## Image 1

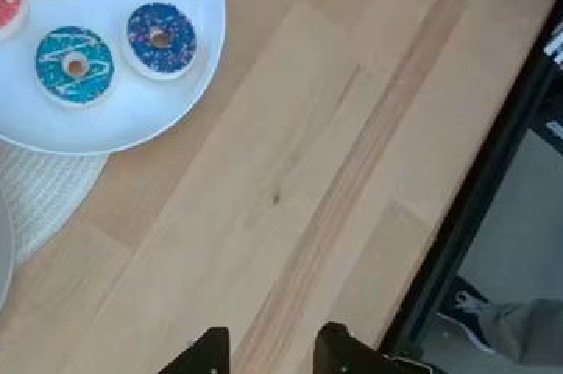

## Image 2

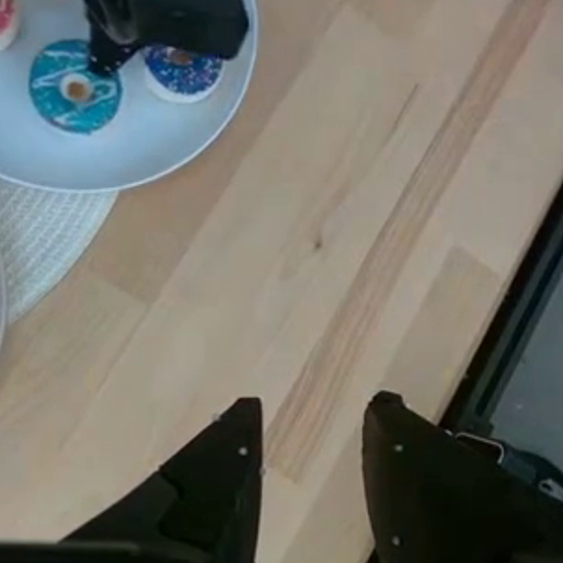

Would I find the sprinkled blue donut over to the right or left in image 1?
Left.

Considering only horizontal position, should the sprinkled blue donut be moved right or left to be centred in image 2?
Right.

